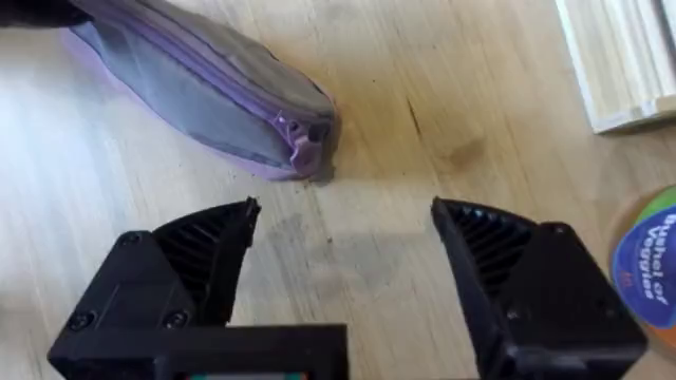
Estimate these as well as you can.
Check whether the distance from the camera to pixel (92, 217) is below 400 mm. (Y/N)
Y.
Estimate the camera's range to pixel (494, 31).
303 mm.
Work out which of pixel (635, 119) and pixel (532, 188) is closer to the camera.
Pixel (635, 119).
Find out if pixel (407, 252) is farther than 720 mm from the camera
(Y/N)
N.
Where along the depth axis is pixel (595, 251), counting from the camera?
285 mm.
Depth estimate for pixel (493, 76), please.
300 mm.
Pixel (635, 119) to pixel (407, 252), how far?
174 mm.
